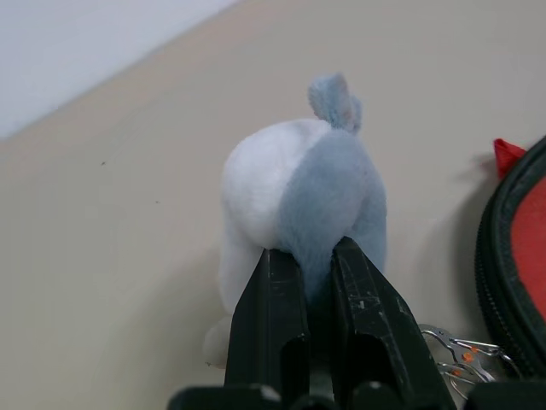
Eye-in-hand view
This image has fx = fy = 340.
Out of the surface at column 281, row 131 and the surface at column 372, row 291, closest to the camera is the surface at column 372, row 291.
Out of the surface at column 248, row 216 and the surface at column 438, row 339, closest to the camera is the surface at column 248, row 216.
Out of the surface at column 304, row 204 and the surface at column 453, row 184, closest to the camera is the surface at column 304, row 204.
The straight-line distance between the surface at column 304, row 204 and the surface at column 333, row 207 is 0.7 cm.
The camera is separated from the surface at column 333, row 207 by 7.6 cm.
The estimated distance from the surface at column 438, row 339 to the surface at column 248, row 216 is 8.8 cm.
